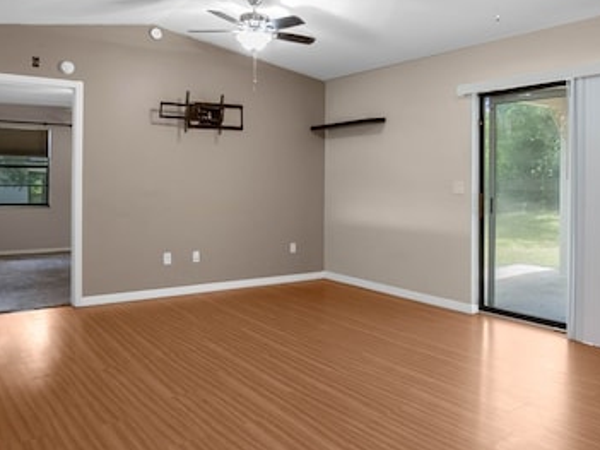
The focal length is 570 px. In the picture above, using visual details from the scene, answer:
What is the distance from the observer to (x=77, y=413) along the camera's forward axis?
3278 millimetres

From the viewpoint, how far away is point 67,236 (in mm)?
10427

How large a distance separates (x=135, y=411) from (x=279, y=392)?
0.80 meters

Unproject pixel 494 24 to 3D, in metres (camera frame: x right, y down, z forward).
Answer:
(1.67, -1.71, 4.60)

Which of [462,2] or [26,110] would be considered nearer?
[462,2]

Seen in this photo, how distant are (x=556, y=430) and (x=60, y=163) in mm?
9444

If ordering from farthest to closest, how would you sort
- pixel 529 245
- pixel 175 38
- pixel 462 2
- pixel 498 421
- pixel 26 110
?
pixel 26 110 → pixel 175 38 → pixel 529 245 → pixel 462 2 → pixel 498 421

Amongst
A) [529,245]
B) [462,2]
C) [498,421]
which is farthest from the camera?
[529,245]

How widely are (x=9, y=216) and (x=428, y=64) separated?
752 cm

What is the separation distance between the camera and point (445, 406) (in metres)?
3.23

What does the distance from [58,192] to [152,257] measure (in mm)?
4926

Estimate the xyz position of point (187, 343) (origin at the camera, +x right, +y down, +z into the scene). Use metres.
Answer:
(-0.85, 0.89, 4.56)

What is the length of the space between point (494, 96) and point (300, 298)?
9.43 feet

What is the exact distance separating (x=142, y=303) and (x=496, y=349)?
350 centimetres

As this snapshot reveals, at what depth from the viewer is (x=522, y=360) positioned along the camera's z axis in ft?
13.1

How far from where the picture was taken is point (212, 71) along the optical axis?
639cm

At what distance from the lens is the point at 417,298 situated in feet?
19.7

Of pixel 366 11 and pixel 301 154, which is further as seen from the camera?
pixel 301 154

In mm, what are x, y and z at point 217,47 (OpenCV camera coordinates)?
(-922, -2034, 6406)

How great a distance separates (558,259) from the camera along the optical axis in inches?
187

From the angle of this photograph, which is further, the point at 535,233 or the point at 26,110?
the point at 26,110

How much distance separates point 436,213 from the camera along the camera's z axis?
572cm

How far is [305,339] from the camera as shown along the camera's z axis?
4603mm
